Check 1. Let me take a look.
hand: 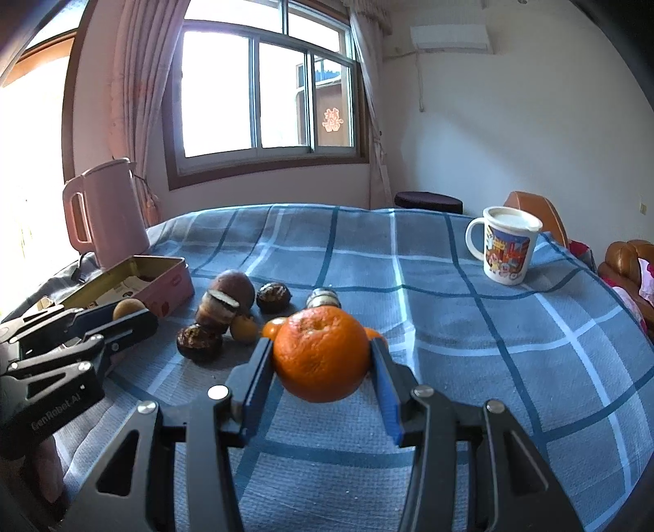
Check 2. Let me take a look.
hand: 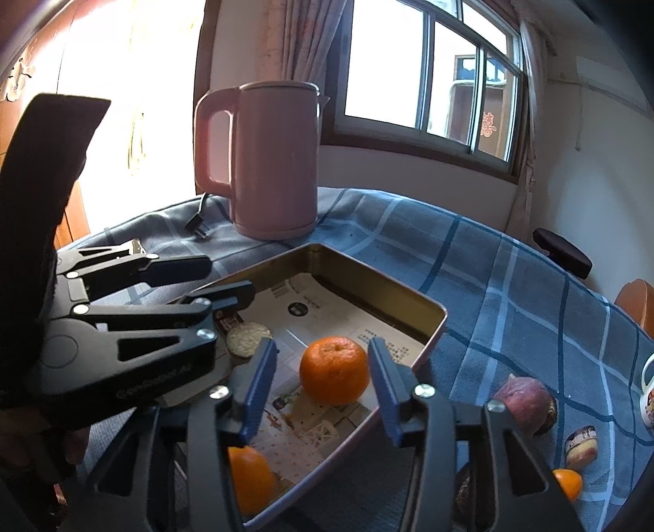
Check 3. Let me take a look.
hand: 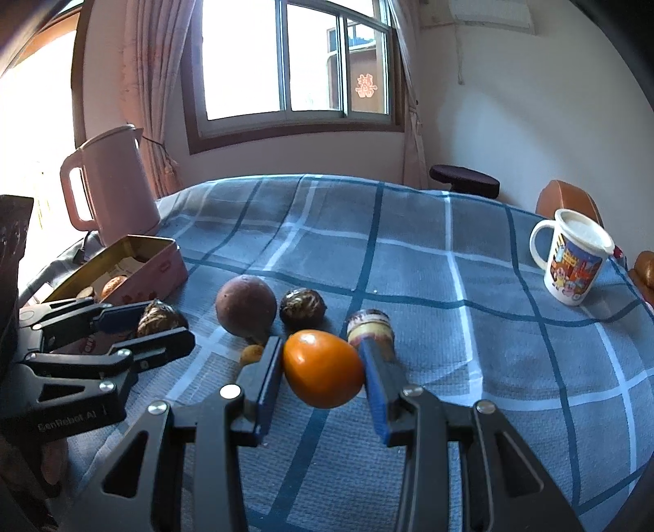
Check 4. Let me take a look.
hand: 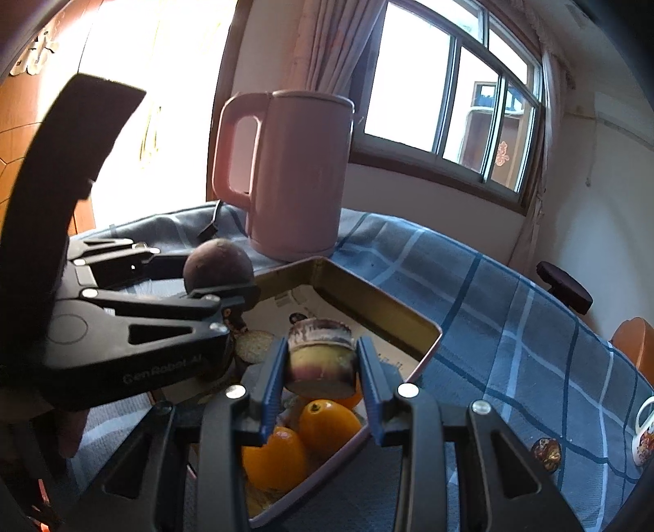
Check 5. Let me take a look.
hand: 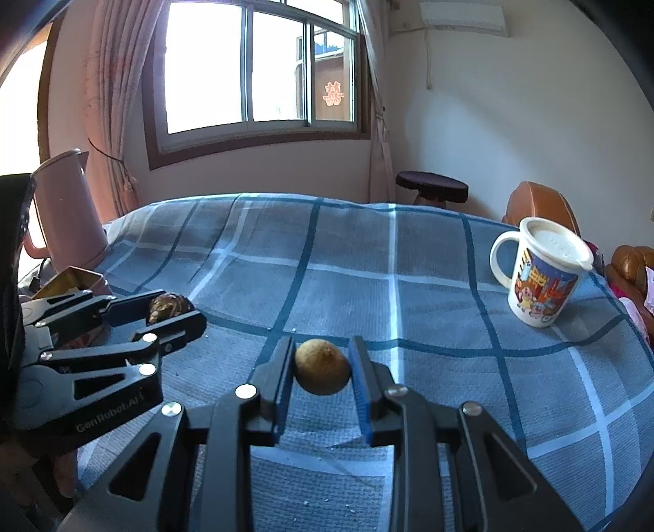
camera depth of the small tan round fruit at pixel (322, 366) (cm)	10.1
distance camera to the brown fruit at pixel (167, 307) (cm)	14.1
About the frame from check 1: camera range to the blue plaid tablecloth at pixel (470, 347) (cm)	19.9
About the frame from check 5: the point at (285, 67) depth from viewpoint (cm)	124.6
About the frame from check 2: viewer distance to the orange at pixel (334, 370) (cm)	13.8
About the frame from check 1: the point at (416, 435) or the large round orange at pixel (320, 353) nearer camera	point at (416, 435)
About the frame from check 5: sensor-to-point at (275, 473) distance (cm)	11.3
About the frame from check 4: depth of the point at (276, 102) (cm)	24.8
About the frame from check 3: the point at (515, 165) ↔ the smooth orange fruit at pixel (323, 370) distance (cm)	250.8
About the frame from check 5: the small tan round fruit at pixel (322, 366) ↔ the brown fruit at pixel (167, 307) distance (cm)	10.9
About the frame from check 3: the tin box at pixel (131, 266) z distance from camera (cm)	30.5
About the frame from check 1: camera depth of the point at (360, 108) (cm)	198.0
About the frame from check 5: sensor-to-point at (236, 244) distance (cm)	32.3
